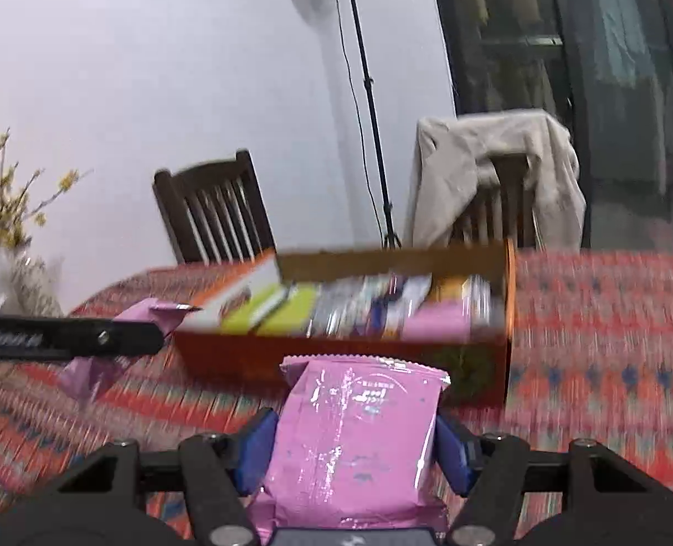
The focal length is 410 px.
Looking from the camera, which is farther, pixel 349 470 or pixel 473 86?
pixel 473 86

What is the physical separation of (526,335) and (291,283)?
12.67 inches

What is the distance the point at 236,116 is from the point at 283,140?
282 millimetres

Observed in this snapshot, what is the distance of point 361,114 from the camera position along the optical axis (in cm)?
183.3

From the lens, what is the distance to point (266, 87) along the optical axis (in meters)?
1.391

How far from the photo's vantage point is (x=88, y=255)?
2.542 ft

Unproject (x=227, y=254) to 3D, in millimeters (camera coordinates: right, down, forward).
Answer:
(-311, -58, 1155)

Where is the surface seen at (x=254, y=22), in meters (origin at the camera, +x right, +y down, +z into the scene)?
(-0.308, -0.934, 1.302)

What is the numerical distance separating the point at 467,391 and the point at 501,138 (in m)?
1.018

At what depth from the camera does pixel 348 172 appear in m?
1.968

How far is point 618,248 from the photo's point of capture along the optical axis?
5.856 feet

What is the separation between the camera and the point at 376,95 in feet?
5.735

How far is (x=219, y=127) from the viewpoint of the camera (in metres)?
1.166

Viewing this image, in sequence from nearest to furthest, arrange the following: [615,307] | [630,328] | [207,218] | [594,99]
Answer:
1. [630,328]
2. [615,307]
3. [207,218]
4. [594,99]

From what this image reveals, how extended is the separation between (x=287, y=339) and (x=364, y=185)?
170.6cm

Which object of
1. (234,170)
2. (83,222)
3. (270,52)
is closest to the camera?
(83,222)

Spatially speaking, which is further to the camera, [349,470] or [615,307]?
[615,307]

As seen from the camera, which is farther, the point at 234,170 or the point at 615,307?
the point at 234,170

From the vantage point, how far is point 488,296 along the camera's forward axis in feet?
1.430

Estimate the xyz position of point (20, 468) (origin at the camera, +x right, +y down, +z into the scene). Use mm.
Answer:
(-322, 182, 286)

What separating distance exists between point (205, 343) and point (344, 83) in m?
1.729

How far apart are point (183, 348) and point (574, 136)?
6.130 feet

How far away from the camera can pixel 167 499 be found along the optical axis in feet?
0.802
